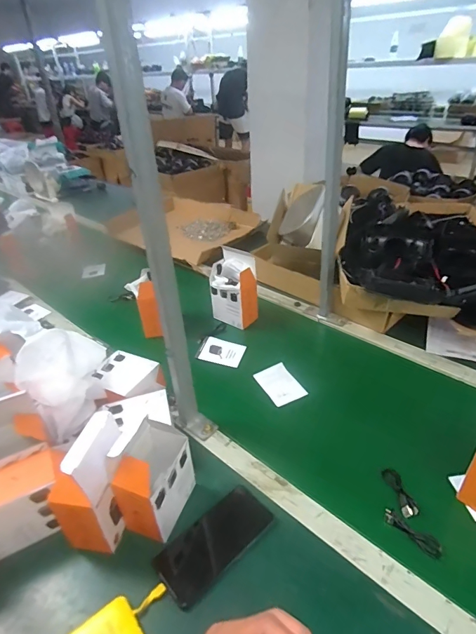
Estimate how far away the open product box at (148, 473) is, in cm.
53.8
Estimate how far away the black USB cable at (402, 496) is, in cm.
58.5
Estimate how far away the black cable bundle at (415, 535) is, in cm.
53.3
